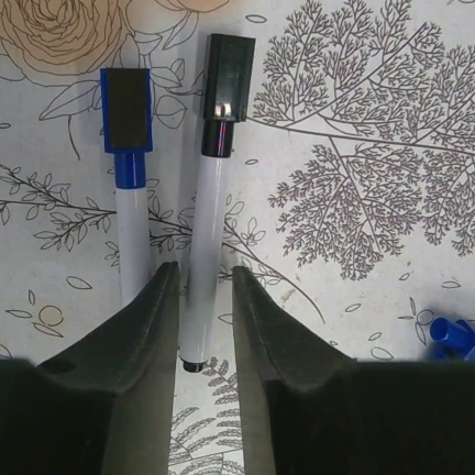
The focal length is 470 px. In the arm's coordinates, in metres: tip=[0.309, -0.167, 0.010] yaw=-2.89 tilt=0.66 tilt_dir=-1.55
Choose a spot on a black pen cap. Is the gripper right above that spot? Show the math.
Black pen cap: at (231, 48)
Going straight down, the gripper lands at: (208, 275)
Gap right in the image ≈ 0.005 m
Gap up in the image ≈ 0.068 m
Image right, in the arm's axes = (cos(yaw), sin(yaw)) = (cos(-2.89), sin(-2.89)) = (-0.969, -0.249)
Image up, in the arm's axes = (-sin(yaw), cos(yaw)) = (0.249, -0.969)
Move = gap right · image right + gap up · image up = 0.005 · (-0.969, -0.249) + 0.068 · (0.249, -0.969) = (0.012, -0.067) m
New position = tip + move = (0.309, -0.167) + (0.012, -0.067) = (0.321, -0.234) m
Distance to move = √(0.012² + (-0.067)²) = 0.068 m
Lined up (within 0.02 m)? 0.068 ≥ 0.02, so no
